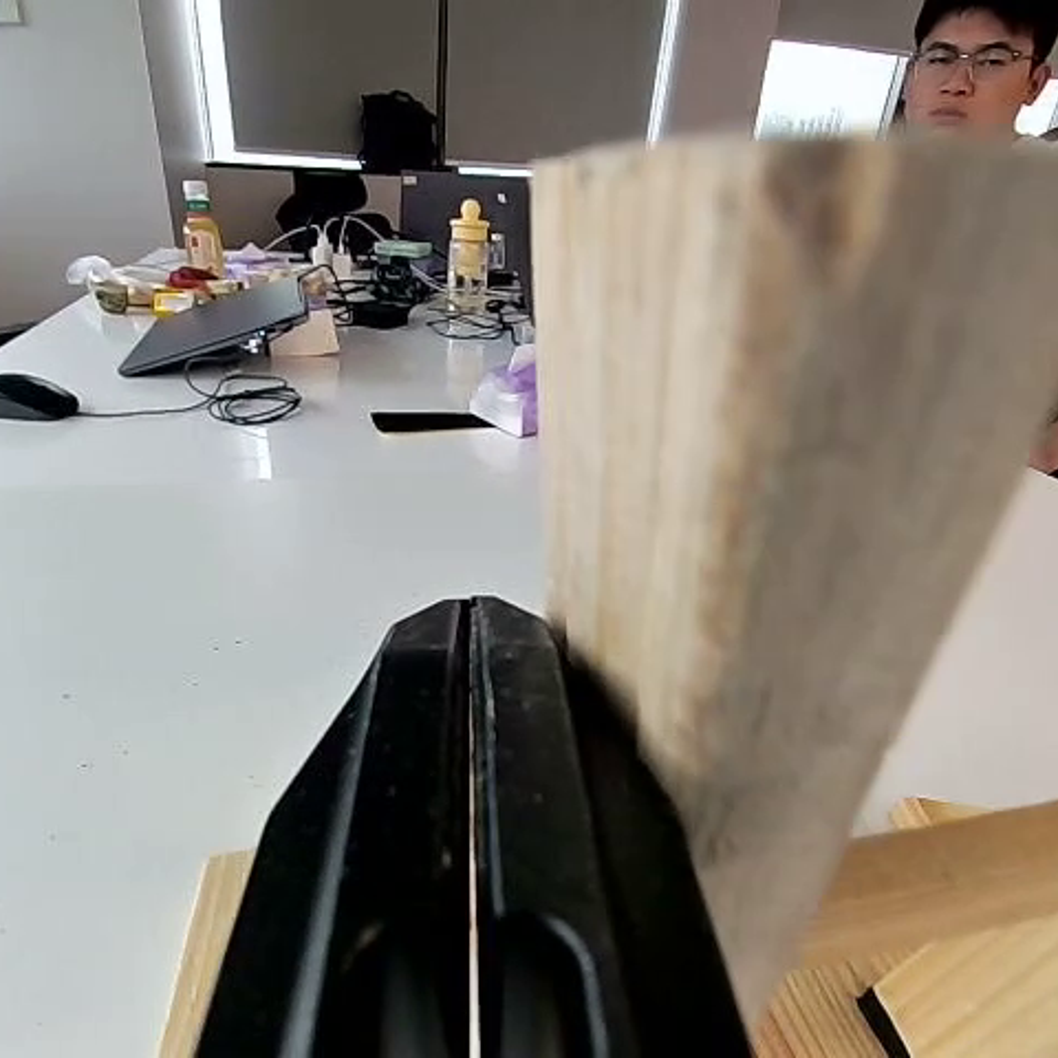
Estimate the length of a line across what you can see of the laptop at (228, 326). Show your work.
Physical size ≈ 23.7 cm
Endpoints: (125, 361), (305, 301)
Size in pixels = √((305 − 125)² + (361 − 301)²) = 190 px
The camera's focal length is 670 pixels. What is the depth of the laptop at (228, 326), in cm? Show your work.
Depth = focal length × physical size ÷ size in pixels = 670 × 23.7 ÷ 190 = 83.6 cm
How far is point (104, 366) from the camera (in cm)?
83.1
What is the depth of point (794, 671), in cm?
6.1
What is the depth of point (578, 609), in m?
0.078
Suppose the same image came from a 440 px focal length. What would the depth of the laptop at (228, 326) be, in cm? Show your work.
Depth = focal length × physical size ÷ size in pixels = 440 × 23.7 ÷ 190 = 54.9 cm
